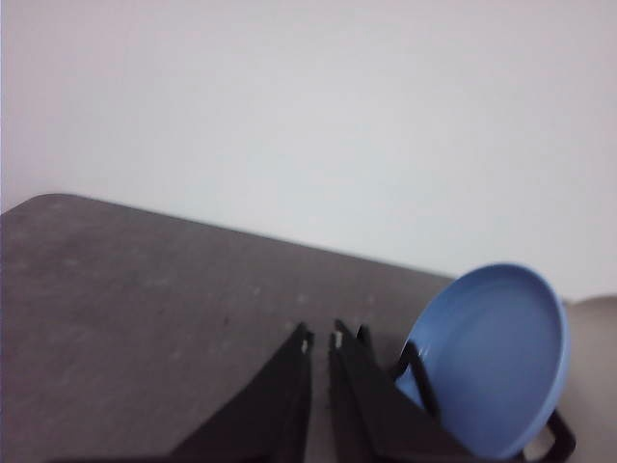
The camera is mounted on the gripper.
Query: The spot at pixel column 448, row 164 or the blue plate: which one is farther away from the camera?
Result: spot at pixel column 448, row 164
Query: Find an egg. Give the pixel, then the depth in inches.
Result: Not visible.
